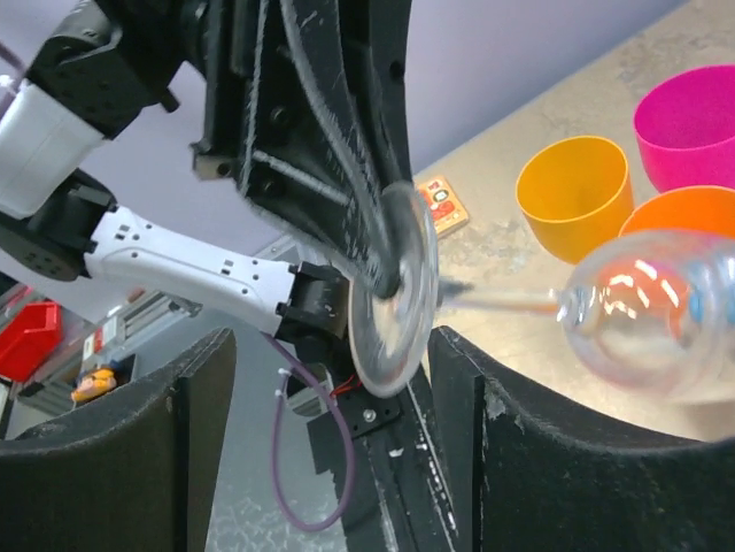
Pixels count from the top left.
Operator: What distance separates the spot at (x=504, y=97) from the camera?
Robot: 0.740m
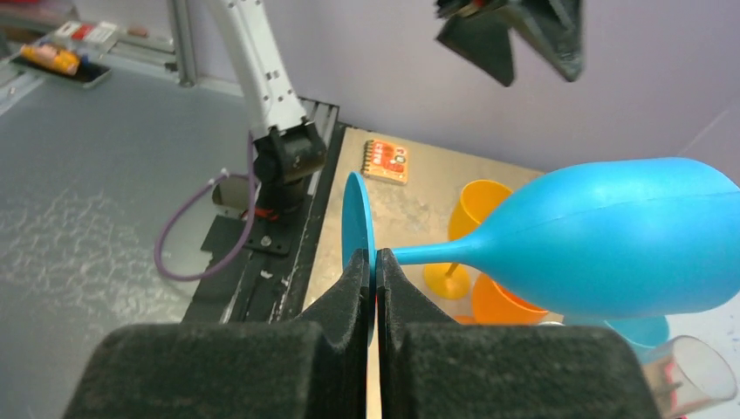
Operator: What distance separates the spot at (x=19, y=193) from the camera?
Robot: 0.503m
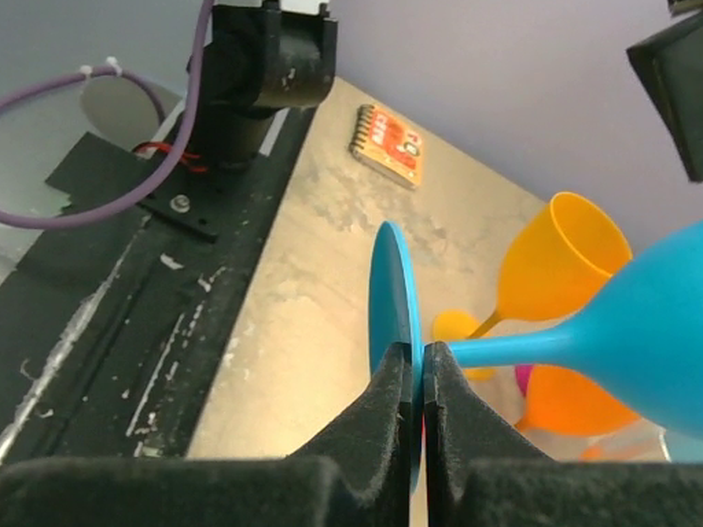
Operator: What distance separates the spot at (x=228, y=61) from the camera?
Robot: 0.421m
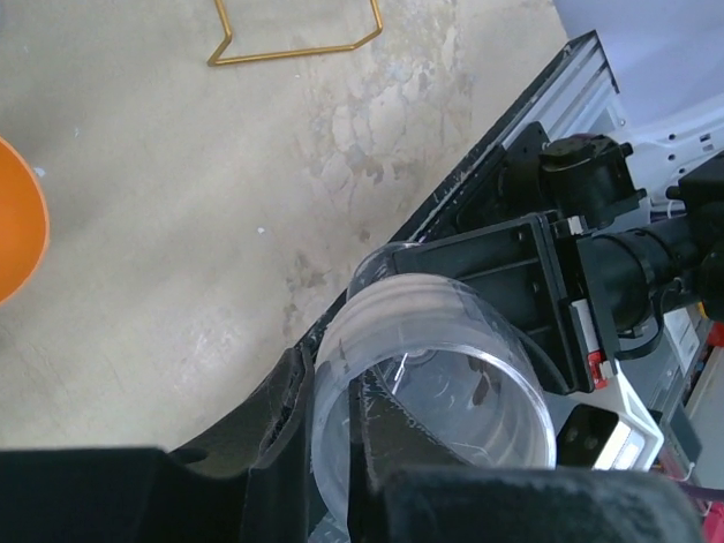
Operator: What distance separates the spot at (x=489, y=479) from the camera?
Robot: 0.032m
